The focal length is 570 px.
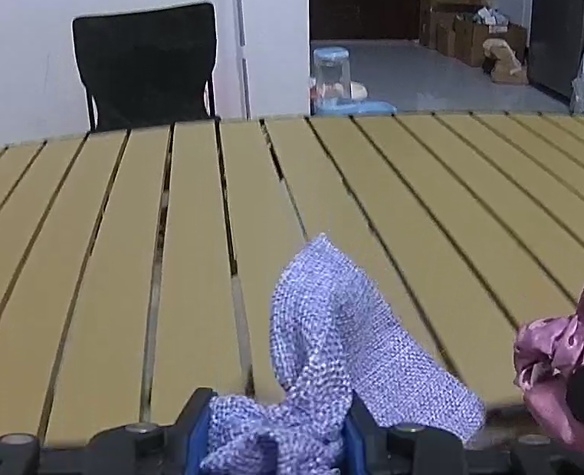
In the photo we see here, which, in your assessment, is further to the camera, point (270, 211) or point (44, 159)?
point (44, 159)

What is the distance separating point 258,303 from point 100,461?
30.8 cm

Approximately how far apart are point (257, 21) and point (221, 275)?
5.186 feet

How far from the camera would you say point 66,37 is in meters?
1.742

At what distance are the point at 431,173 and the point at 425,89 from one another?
254.8cm

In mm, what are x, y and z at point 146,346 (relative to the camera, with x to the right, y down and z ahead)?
(-93, 69, 353)

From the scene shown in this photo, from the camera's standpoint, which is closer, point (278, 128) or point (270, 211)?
point (270, 211)

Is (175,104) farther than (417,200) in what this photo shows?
Yes

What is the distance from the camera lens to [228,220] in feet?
1.657

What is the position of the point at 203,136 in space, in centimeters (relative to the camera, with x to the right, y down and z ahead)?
(-11.1, -12.7, 71.1)

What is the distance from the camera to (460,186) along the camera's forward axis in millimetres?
563

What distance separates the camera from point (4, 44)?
171.2cm

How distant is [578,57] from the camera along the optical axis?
2.550 meters

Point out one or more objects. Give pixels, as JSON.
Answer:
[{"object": "lavender woven cloth", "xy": [342, 341]}]

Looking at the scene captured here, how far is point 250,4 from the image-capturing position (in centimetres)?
178.5

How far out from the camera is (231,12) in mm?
1789

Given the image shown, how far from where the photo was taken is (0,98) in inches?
70.67

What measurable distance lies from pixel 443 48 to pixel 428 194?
3700 mm
